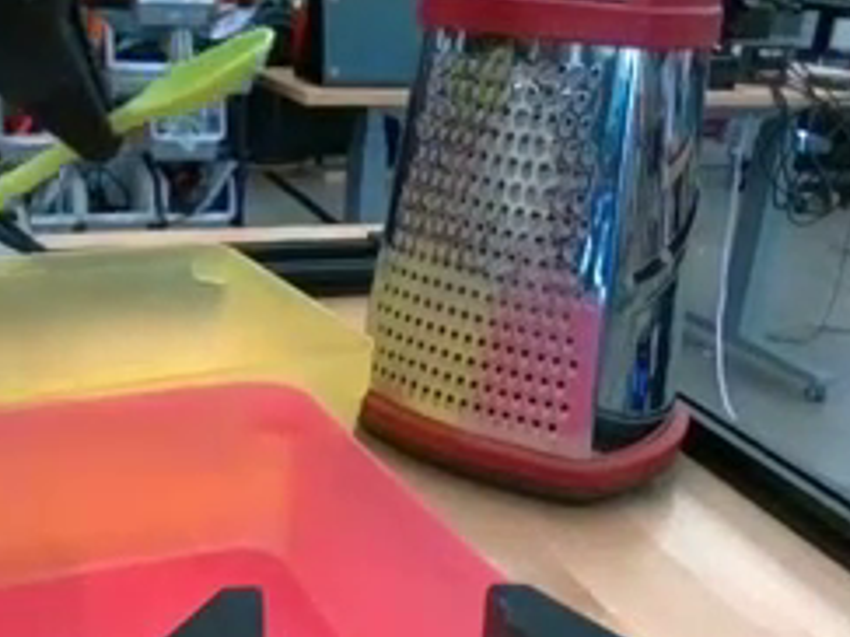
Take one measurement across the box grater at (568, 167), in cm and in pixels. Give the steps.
Physical size ≈ 12.6 cm
Opposite edges: (402, 154), (695, 178)
Apparent size = √((695 - 402)² + (178 - 154)²) = 294 px
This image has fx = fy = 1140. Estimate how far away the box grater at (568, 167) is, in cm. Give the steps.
Distance = focal length × physical size / apparent size = 1140 × 12.6 / 294 = 48.9 cm
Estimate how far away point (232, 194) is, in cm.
235.5
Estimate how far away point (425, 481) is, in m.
0.518
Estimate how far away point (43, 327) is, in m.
0.595
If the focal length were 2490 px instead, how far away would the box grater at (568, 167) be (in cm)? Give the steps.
Distance = focal length × physical size / apparent size = 2490 × 12.6 / 294 = 106.7 cm
